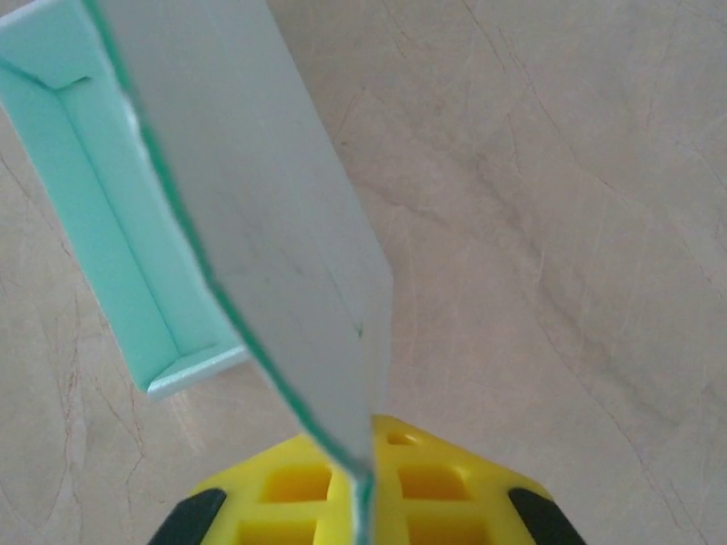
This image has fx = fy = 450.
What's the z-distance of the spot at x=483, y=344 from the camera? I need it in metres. Approx. 0.205 m.
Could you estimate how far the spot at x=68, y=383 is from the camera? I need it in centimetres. Approx. 21.1 cm.
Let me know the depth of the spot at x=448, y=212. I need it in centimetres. Approx. 20.5 cm.
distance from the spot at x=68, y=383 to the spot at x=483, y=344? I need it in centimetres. Approx. 19.7 cm.
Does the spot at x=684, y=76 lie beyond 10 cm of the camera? Yes.
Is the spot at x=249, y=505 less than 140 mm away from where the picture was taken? Yes.
